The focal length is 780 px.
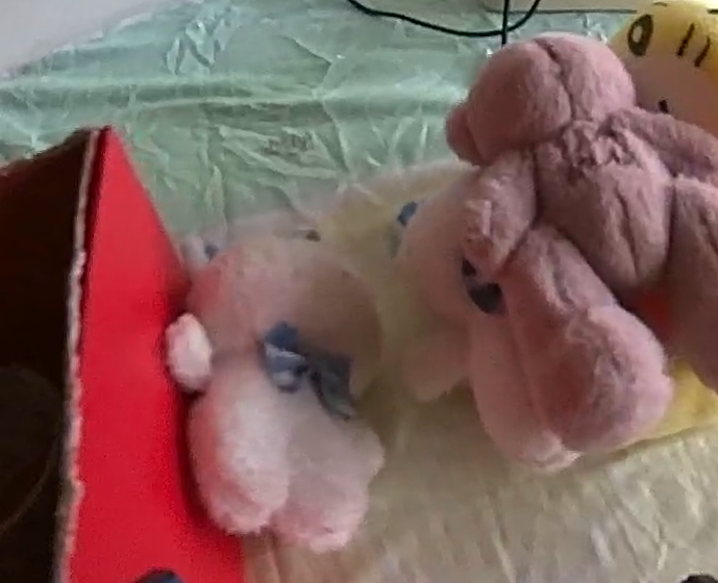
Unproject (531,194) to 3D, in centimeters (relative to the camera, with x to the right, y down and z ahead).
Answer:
(5.4, -3.2, 24.2)

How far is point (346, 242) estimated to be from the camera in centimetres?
38.0

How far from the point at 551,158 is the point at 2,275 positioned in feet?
0.717

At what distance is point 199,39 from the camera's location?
0.558 meters

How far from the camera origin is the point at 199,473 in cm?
23.9

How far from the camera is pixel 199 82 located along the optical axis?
1.682ft

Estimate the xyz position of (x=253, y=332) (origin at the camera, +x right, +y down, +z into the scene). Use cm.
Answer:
(-3.7, 1.4, 26.8)

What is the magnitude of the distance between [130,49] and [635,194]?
46.6cm

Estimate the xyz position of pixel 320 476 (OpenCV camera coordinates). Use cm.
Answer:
(-1.3, 6.1, 25.3)

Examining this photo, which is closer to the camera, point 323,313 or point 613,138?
point 613,138

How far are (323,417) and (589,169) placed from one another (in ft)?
0.402

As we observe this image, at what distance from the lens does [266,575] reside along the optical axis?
10.86 inches

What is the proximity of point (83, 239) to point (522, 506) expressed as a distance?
0.583 feet

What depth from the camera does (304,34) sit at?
20.56 inches

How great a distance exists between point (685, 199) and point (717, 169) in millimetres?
22

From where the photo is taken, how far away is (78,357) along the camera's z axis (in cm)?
19.3

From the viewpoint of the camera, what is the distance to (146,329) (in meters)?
0.249

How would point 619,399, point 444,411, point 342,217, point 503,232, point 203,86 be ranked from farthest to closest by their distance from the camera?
point 203,86 → point 342,217 → point 444,411 → point 503,232 → point 619,399

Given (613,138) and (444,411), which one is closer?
(613,138)

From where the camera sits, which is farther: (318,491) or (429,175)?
(429,175)

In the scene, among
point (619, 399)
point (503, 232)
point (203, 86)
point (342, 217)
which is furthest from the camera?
point (203, 86)

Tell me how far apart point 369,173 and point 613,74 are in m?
0.176

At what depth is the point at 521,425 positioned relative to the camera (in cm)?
25.1
